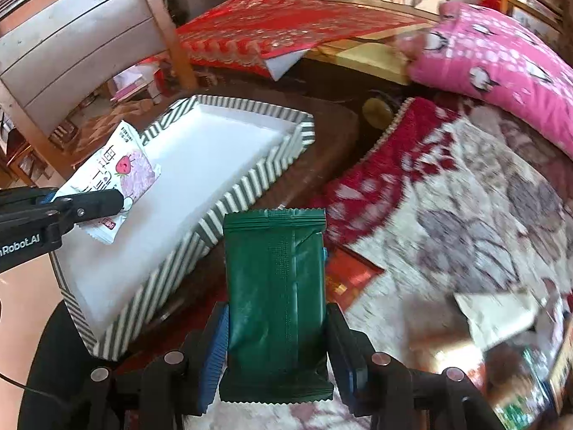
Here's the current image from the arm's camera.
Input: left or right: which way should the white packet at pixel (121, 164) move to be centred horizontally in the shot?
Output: right
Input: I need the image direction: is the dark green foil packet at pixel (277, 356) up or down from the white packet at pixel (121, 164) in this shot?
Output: down
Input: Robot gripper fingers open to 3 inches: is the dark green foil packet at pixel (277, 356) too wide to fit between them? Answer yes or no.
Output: no
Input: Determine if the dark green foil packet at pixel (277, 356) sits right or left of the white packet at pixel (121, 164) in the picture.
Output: right
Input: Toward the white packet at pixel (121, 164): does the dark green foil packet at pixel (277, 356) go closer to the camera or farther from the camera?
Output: farther
